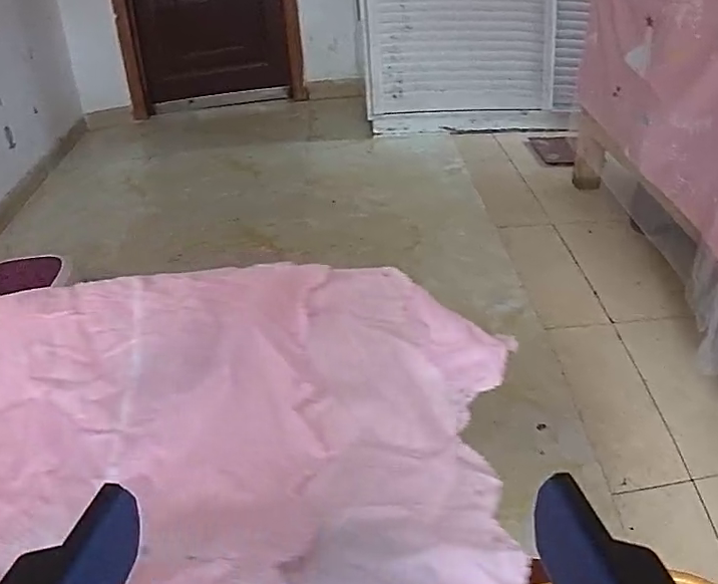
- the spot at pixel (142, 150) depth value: 2.59 m.
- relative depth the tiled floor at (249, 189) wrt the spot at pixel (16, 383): 1.92 m.
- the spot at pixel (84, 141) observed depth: 2.76 m.
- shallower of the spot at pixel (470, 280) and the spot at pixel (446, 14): The spot at pixel (470, 280).
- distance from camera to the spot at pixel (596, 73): 1.75 m.
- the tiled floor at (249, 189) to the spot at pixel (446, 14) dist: 1.05 m.
